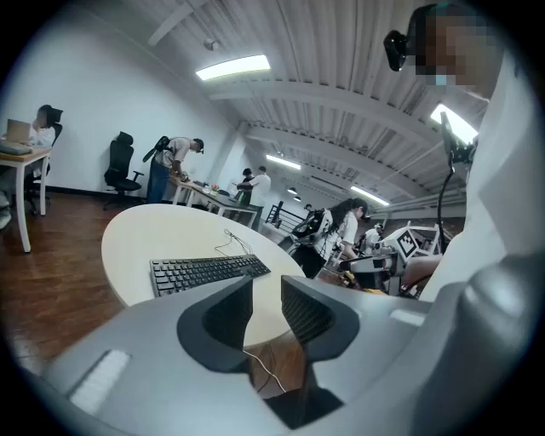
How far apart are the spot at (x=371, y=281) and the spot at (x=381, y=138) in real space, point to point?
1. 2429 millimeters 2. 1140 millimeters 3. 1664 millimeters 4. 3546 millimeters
1. 2429 millimeters
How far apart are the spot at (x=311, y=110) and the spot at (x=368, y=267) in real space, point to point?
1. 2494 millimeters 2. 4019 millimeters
1. 2494 millimeters
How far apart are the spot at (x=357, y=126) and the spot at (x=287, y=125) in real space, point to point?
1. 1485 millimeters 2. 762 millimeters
1. 1485 millimeters
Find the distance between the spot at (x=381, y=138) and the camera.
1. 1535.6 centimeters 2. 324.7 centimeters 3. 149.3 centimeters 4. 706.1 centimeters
3. 149.3 centimeters
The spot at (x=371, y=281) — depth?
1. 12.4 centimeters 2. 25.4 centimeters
2. 25.4 centimeters
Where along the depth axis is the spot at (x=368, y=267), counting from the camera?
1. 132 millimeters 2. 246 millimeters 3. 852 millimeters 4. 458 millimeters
2. 246 millimeters
